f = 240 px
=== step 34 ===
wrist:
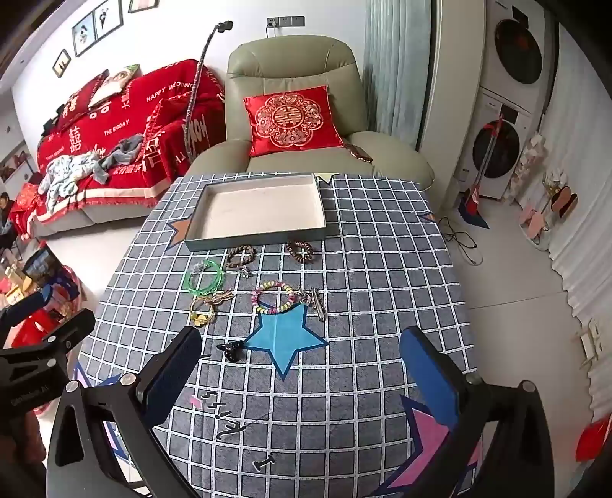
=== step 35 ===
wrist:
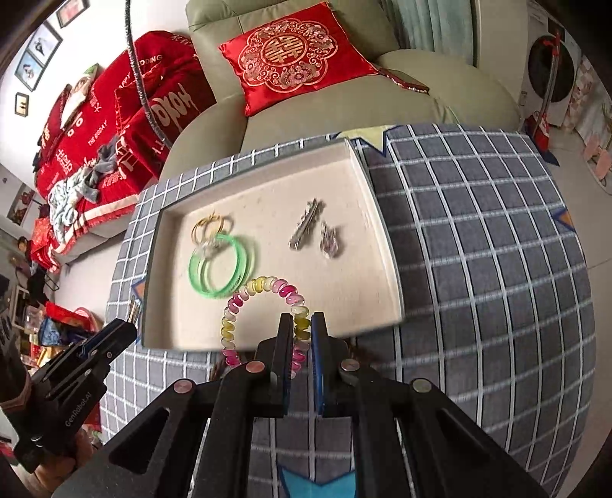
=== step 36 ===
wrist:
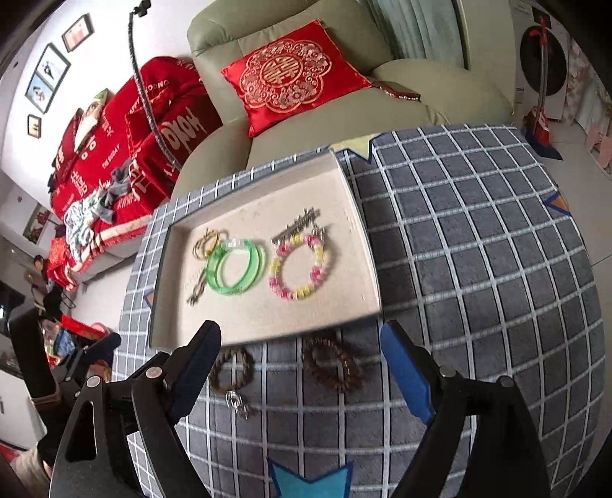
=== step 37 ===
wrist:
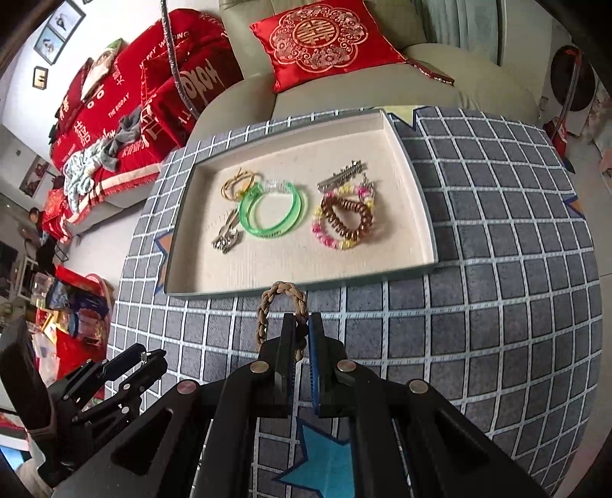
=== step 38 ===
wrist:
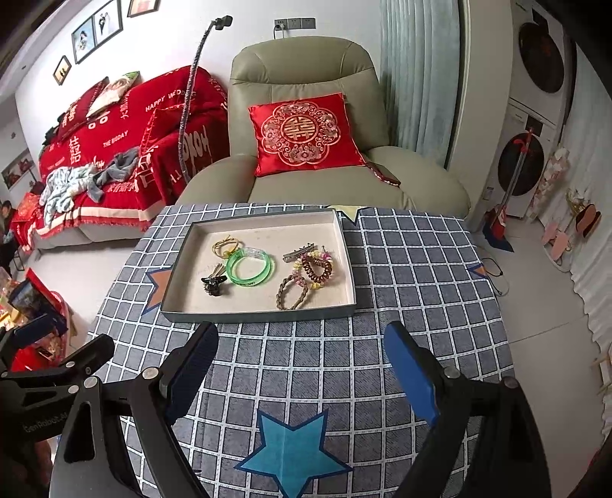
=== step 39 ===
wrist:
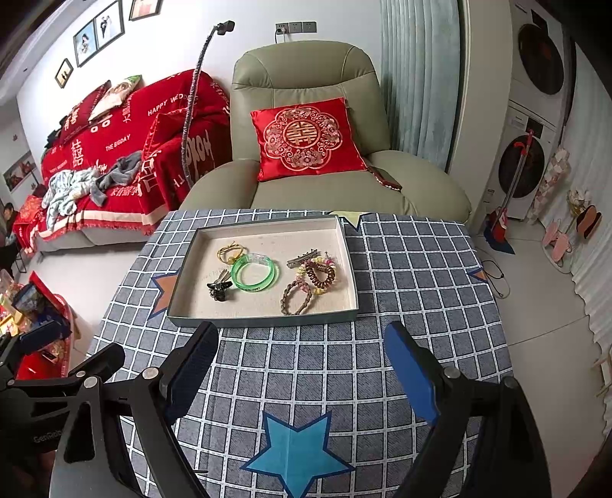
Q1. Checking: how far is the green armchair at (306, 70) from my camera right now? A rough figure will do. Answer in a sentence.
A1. The scene depth at the green armchair at (306, 70) is 0.84 m.

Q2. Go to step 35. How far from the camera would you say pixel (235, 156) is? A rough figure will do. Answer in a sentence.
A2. Seen from the camera, pixel (235, 156) lies at a depth of 0.35 m.

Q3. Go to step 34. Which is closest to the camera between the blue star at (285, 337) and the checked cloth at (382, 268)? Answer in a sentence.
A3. Between the blue star at (285, 337) and the checked cloth at (382, 268), the lens is nearest to the blue star.

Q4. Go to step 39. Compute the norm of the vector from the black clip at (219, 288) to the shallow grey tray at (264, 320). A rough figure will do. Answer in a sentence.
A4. The distance of the black clip at (219, 288) from the shallow grey tray at (264, 320) is about 0.10 m.

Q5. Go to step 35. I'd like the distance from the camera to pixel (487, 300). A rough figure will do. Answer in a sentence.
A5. Looking through the camera, pixel (487, 300) is about 0.17 m away.

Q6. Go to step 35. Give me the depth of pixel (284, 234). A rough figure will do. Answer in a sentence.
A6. Pixel (284, 234) appears at a camera distance of 0.26 m.

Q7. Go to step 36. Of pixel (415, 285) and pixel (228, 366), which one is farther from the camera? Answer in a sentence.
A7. Given pixel (228, 366) and pixel (415, 285), the farther one from the lens is pixel (228, 366).

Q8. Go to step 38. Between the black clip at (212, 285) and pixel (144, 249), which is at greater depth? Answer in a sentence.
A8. Of the black clip at (212, 285) and pixel (144, 249), the one farther from the camera is pixel (144, 249).

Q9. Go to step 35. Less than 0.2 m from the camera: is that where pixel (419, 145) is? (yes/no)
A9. no

